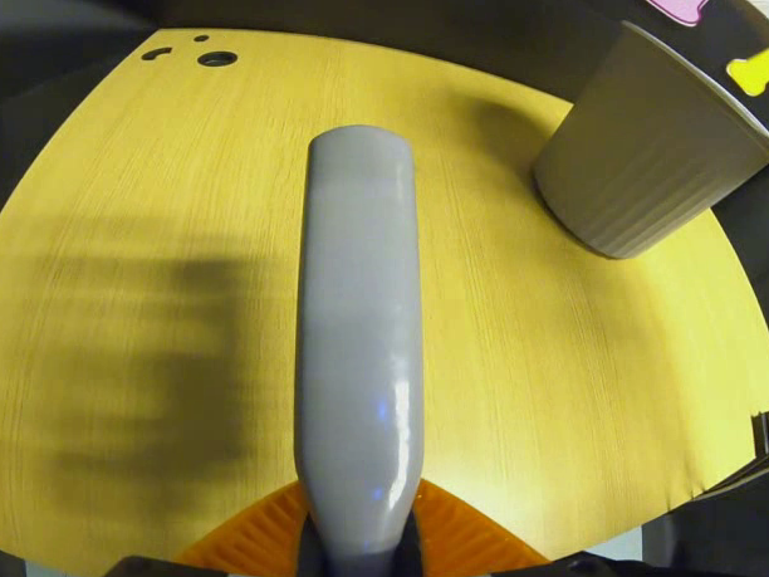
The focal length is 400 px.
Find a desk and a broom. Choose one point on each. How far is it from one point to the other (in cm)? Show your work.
Desk: pixel (163, 214), depth ≈ 22.2 cm
Broom: pixel (359, 316), depth ≈ 10.2 cm
Difference across the image ≈ 13.7 cm
Depth difference = 22.2 - 10.2 = 12.0 cm
Distance = √(difference across the image² + depth difference²) = √(13.7² + 12.0²) = 18.2 cm
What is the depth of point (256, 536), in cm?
8.8
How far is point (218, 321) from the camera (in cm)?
19.9
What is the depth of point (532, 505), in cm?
18.8
